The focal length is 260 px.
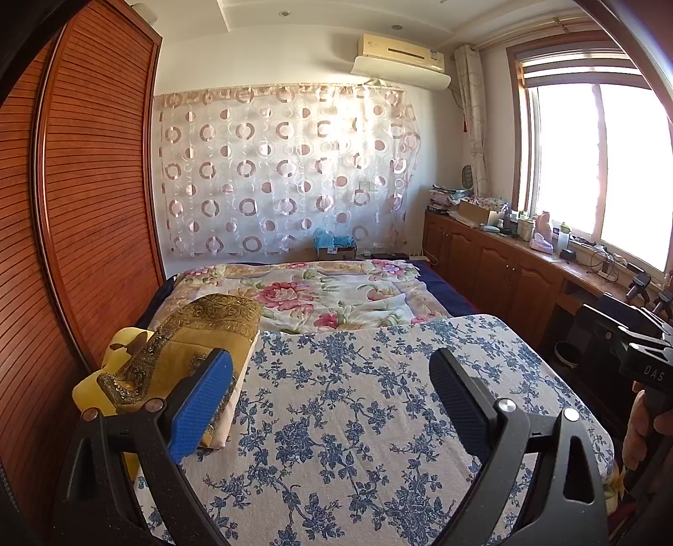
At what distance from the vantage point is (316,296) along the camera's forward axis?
1.153 metres

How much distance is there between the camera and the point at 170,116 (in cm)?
140.7

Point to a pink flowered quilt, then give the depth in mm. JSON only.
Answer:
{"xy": [337, 294], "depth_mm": 1174}

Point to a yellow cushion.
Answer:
(97, 395)

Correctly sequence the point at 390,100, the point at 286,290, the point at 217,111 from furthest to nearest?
the point at 390,100 > the point at 217,111 > the point at 286,290

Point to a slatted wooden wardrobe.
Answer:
[93,189]

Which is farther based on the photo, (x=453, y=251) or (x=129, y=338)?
(x=453, y=251)

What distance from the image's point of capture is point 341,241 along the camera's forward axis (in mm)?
2014

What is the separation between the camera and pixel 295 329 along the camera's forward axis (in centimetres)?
87.6

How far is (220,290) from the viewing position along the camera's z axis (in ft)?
3.737

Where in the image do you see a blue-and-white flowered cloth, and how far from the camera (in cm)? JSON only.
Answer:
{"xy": [358, 420], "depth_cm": 29.3}

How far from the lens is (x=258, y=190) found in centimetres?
182.3

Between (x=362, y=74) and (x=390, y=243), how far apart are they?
1475 mm

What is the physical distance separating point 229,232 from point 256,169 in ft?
1.750

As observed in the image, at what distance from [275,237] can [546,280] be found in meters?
1.884

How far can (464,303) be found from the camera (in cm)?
109.8

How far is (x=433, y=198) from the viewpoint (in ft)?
6.651

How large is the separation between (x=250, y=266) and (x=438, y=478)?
1344 mm

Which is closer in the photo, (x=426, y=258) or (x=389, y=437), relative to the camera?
(x=389, y=437)

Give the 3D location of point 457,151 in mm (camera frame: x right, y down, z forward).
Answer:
(1169, -1192, 1948)

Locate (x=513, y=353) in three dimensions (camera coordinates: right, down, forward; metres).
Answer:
(0.348, 0.134, 0.389)
